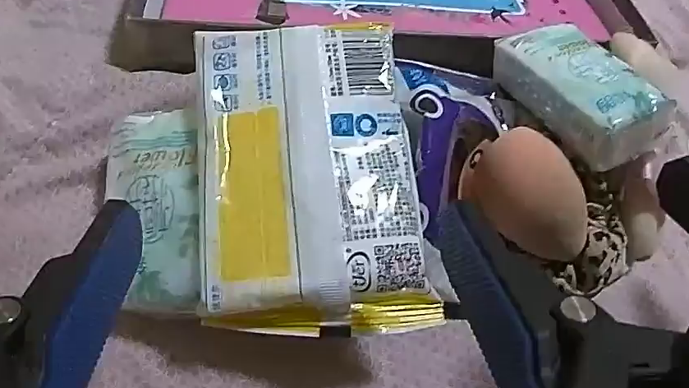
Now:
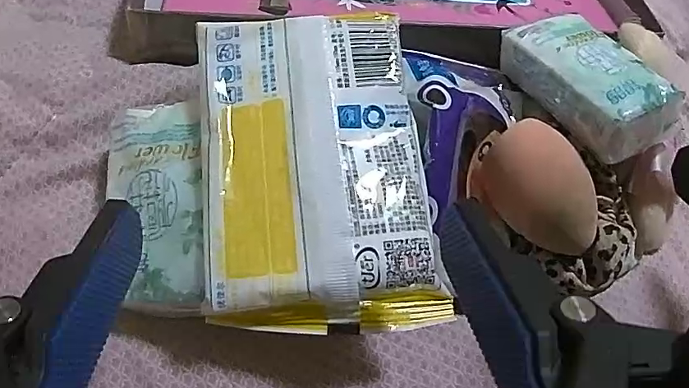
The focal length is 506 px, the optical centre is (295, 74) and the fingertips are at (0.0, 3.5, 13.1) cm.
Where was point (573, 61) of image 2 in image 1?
[565, 70]
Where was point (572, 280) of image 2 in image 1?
[563, 286]
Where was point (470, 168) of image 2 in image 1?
[461, 175]
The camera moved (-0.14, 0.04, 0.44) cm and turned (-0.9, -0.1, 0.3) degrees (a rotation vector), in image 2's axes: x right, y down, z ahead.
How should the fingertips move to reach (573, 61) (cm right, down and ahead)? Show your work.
Same point in image 1: (565, 70)
Lens distortion: too large to triangulate
Depth ≈ 18.5 cm
Right of the camera ≈ 11.4 cm
Down from the camera ≈ -0.6 cm
From the fingertips = (right, down, depth) - fingertips = (11.4, -0.6, 18.5) - (0.0, 3.5, 13.1) = (11.4, -4.1, 5.4) cm
Between the fingers? no
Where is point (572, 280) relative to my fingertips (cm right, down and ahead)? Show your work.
Same point in image 1: (563, 286)
Lens distortion: too large to triangulate
Depth ≈ 15.6 cm
Right of the camera ≈ 10.3 cm
Down from the camera ≈ 7.6 cm
From the fingertips = (right, down, depth) - fingertips = (10.3, 7.6, 15.6) - (0.0, 3.5, 13.1) = (10.3, 4.1, 2.5) cm
Between the fingers? no
